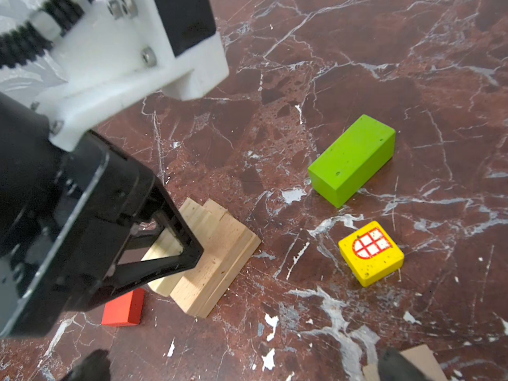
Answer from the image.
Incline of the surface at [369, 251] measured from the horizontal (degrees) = 2°
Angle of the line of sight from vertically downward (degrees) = 39°
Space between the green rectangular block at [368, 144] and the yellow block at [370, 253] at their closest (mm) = 28mm
